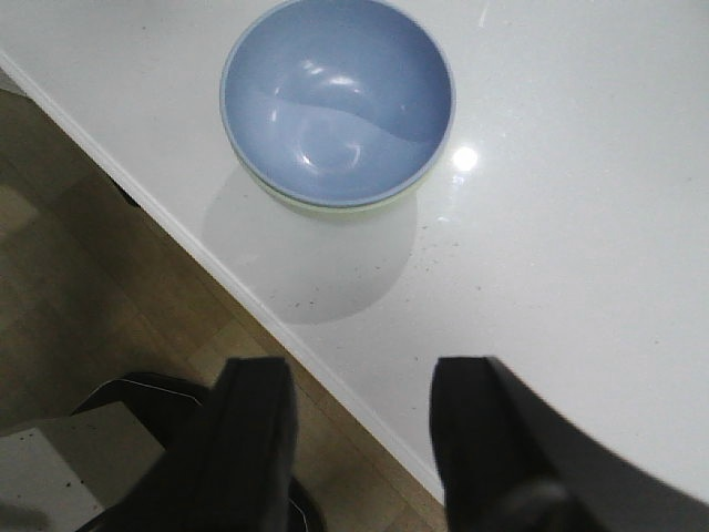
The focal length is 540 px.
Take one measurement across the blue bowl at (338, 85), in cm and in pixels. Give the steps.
Physical size ≈ 13.5 cm
Edge pixels: (221, 104), (452, 104)
Size in the image = 452 - 221 = 231 px
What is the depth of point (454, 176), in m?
0.38
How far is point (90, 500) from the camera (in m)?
0.62
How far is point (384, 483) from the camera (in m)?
1.02
